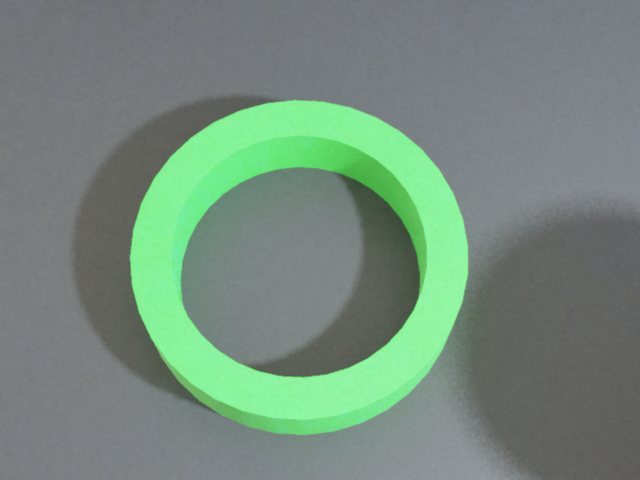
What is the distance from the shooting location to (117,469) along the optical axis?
1.101ft

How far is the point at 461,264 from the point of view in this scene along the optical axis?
333mm

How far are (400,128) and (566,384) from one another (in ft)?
0.33

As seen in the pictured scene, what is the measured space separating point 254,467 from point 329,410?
35 mm

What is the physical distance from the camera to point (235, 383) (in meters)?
0.32

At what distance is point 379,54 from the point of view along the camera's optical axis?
0.38 metres

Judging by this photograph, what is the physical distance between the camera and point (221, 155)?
13.55 inches

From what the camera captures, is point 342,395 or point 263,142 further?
point 263,142

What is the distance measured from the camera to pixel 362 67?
382mm

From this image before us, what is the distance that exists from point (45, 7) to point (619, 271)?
213mm

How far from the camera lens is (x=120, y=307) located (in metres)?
0.35

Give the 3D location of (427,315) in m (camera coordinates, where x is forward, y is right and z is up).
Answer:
(0.327, 0.031, -0.022)

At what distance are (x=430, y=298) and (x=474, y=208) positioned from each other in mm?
48

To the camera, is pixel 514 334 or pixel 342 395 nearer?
pixel 342 395

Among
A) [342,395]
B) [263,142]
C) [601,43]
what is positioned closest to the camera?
[342,395]

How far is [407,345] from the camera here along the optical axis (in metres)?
0.32

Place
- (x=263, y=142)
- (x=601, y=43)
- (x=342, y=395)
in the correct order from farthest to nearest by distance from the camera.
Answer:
1. (x=601, y=43)
2. (x=263, y=142)
3. (x=342, y=395)

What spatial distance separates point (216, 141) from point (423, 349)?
9.0 centimetres

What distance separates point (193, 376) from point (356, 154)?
86 millimetres

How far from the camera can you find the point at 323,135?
1.137 ft

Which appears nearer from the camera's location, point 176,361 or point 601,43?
point 176,361

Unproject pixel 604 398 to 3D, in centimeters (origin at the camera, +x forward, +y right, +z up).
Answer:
(34.4, 8.7, -4.8)

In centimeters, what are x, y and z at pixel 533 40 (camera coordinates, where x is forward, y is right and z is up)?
(38.6, 7.3, 6.8)
